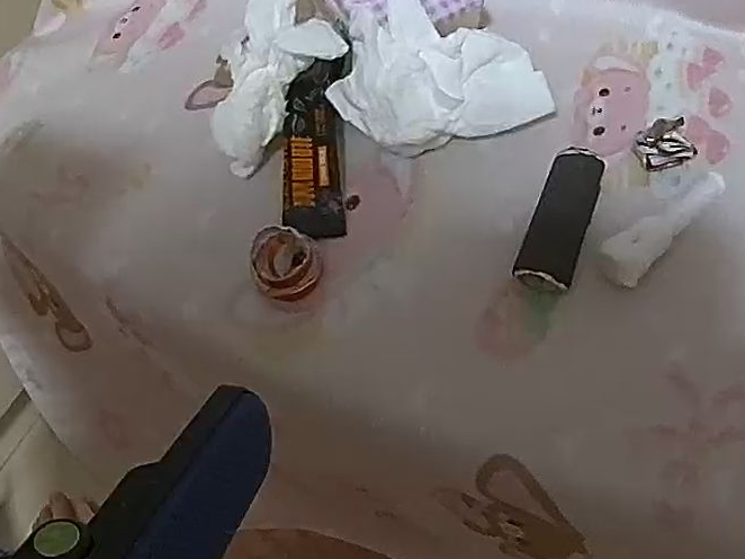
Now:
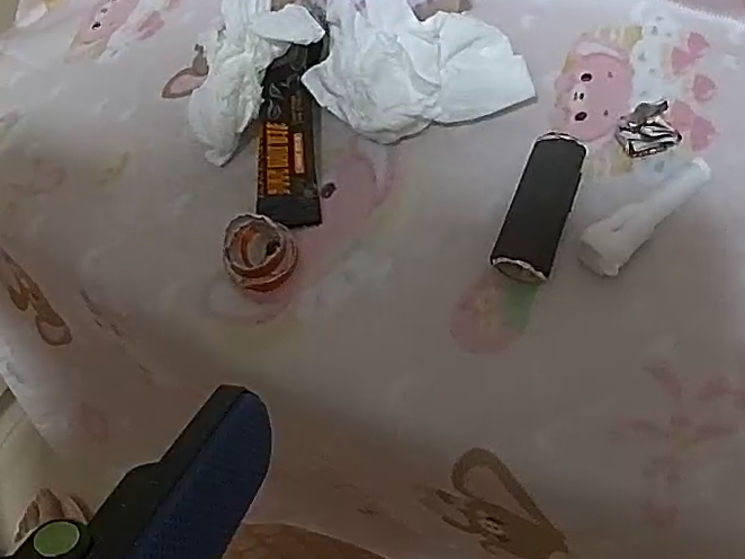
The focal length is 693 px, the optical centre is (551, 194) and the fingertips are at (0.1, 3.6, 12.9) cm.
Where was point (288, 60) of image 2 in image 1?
[312, 74]
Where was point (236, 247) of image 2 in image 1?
[263, 258]
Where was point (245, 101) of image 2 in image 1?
[270, 115]
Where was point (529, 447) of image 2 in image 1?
[552, 453]
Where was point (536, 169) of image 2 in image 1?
[556, 183]
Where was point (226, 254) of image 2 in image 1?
[253, 265]
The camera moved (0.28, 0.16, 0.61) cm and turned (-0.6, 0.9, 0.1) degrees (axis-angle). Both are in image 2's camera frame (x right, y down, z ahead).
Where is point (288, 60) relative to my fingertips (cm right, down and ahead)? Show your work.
Same point in image 1: (312, 74)
Lens distortion: too large to triangulate
Depth by eye ≈ 24.6 cm
Right of the camera ≈ -10.0 cm
Down from the camera ≈ -5.1 cm
Offset = (right, down, depth) − fingertips = (-10.0, -5.1, 24.6) − (0.1, 3.6, 12.9) = (-10.1, -8.7, 11.7) cm
Between the fingers? no
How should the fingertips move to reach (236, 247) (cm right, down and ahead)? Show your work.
Same point in image 1: (263, 258)
Lens distortion: too large to triangulate
Depth by eye ≈ 20.1 cm
Right of the camera ≈ -9.9 cm
Down from the camera ≈ 1.7 cm
Offset = (right, down, depth) − fingertips = (-9.9, 1.7, 20.1) − (0.1, 3.6, 12.9) = (-10.0, -1.9, 7.2) cm
Between the fingers? no
